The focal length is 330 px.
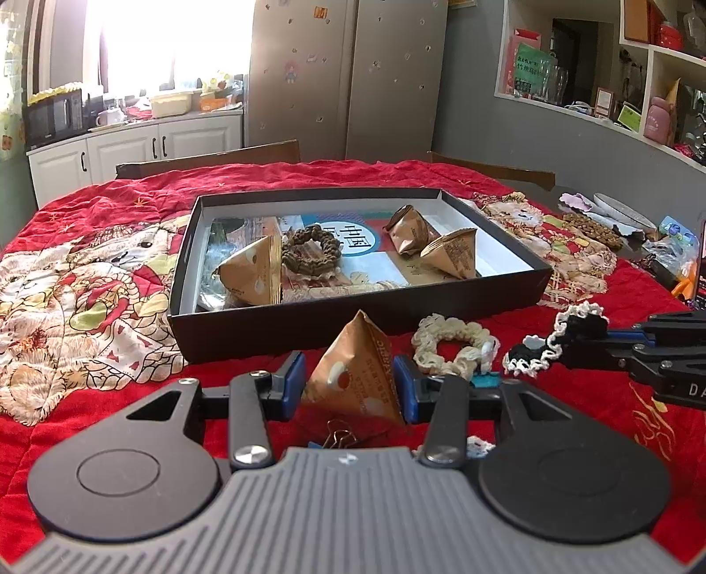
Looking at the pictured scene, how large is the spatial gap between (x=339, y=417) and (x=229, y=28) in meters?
2.22

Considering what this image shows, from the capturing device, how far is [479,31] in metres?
1.10

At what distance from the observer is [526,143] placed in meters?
1.07

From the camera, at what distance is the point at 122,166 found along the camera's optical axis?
58.0cm

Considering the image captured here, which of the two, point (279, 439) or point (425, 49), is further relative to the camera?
point (425, 49)

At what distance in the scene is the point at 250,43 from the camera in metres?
1.02

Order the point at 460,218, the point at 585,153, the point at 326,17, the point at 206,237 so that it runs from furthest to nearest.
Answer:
the point at 326,17
the point at 585,153
the point at 460,218
the point at 206,237

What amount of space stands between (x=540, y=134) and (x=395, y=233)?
1073mm

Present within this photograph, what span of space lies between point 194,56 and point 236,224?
6.417ft

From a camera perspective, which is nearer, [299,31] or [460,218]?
[460,218]

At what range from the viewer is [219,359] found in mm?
199

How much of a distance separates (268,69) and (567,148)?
118.7 centimetres

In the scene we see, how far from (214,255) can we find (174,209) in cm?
17.0

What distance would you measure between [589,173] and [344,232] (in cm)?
98.2

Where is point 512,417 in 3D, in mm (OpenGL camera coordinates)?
(42, -35, -72)

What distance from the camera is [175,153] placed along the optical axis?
1.45 metres

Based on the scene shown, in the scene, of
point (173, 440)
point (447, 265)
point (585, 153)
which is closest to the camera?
point (173, 440)

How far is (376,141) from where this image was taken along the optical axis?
1.43 m

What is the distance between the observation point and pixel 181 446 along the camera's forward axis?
0.186 feet

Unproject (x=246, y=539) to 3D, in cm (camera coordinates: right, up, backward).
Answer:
(-1.5, -3.7, -3.5)

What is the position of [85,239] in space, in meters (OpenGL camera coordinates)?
(-0.330, 0.052, -0.312)

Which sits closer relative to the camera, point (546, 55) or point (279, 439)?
point (279, 439)

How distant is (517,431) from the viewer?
0.210 ft
